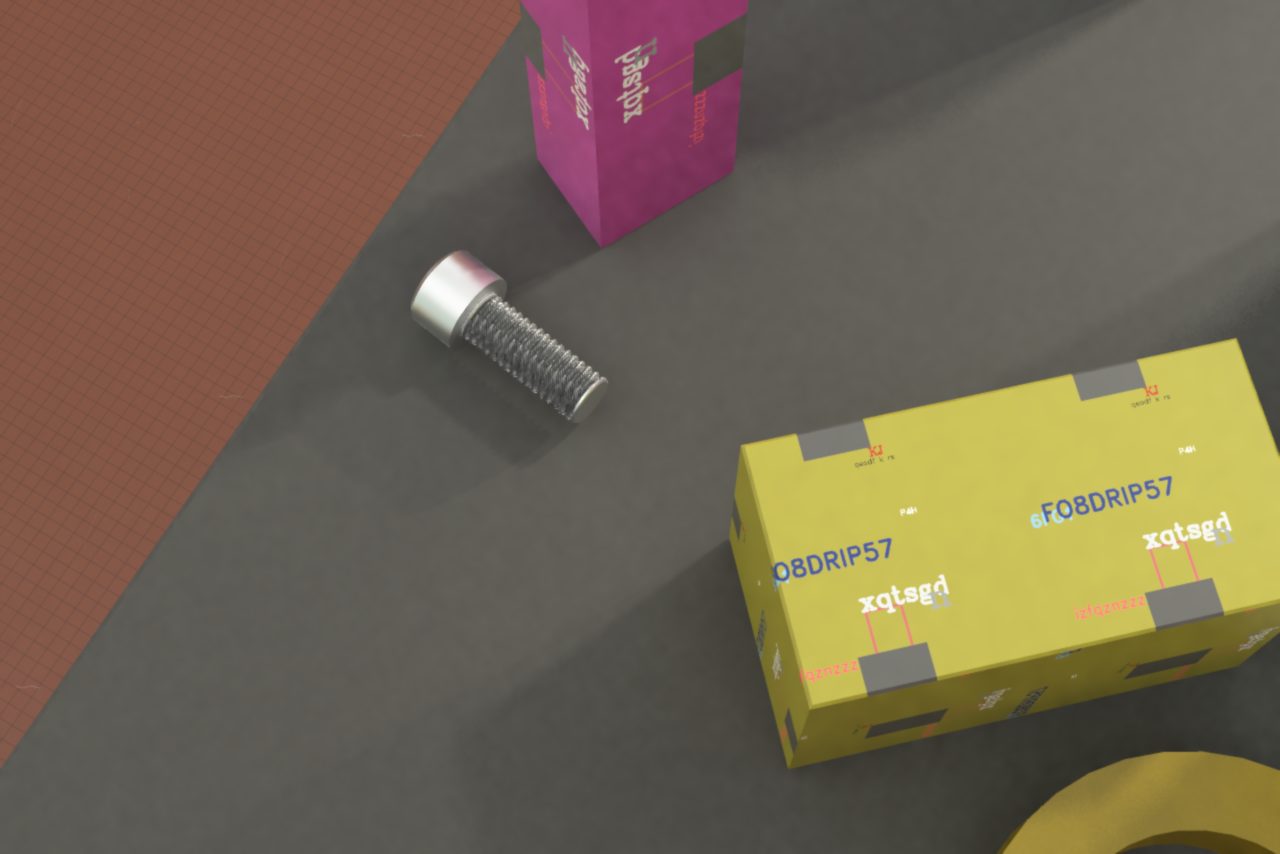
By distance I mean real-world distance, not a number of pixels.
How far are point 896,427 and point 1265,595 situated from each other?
0.094m

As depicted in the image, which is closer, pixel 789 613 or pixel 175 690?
pixel 789 613

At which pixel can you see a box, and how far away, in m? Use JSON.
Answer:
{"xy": [1010, 551], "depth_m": 0.452}

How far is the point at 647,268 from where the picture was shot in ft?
1.844

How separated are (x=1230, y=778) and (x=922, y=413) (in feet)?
0.409

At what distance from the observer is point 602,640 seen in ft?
1.716

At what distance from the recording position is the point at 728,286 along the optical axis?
0.560 meters

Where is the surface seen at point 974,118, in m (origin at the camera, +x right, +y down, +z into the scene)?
(0.101, -0.093, 0.579)

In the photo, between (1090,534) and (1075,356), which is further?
(1075,356)

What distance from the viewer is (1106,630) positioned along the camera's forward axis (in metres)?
0.445

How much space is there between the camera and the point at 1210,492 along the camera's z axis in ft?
1.498

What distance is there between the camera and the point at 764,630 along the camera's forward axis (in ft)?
1.626

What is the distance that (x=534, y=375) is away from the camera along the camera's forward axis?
53.2 cm

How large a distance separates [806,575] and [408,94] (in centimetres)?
96.2

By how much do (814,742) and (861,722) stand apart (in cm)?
1.7

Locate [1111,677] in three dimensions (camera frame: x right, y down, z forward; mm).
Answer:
(121, 64, 490)

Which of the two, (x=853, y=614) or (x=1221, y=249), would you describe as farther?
(x=1221, y=249)

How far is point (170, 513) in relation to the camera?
124.3 cm
